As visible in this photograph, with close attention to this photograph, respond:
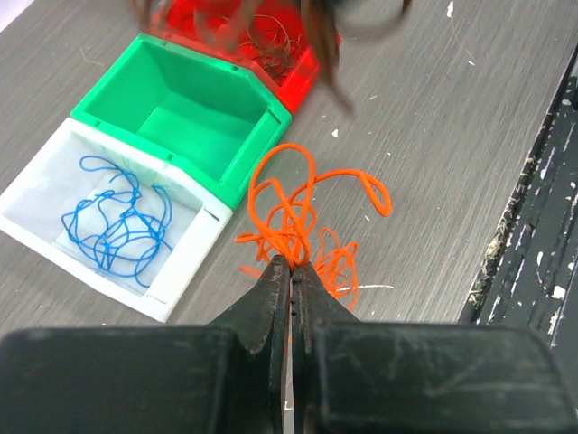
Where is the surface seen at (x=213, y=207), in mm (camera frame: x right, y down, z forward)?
(-70, -9, 365)

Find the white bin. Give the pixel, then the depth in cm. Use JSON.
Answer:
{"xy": [183, 264], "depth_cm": 35.3}

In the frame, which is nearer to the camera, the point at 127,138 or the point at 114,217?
the point at 127,138

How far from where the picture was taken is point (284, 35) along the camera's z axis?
0.466 meters

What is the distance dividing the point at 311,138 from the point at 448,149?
0.484 feet

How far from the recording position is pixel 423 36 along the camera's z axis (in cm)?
47.5

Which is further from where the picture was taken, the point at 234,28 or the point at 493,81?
the point at 234,28

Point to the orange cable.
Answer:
(290, 221)

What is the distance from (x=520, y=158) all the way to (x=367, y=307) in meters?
0.225

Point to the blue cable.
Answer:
[116,240]

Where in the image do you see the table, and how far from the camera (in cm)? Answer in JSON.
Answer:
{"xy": [454, 136], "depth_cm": 41.7}

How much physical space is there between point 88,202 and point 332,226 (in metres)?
0.263

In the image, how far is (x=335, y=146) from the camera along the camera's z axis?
428 millimetres

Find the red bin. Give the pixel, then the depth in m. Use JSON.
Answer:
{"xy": [296, 77], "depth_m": 0.416}

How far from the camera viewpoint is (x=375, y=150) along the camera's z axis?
420 millimetres

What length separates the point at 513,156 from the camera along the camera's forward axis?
40.0 cm

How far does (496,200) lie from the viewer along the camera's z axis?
0.383 m

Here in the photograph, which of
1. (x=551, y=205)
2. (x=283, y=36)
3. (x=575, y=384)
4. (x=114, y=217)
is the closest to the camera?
(x=575, y=384)

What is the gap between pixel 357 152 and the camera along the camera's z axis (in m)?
0.422

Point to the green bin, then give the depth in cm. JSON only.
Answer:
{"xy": [210, 90], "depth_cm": 43.0}

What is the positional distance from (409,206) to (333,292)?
0.116m

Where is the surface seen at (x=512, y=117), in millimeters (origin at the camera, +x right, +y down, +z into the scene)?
(243, -109, 418)

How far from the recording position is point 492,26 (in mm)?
470
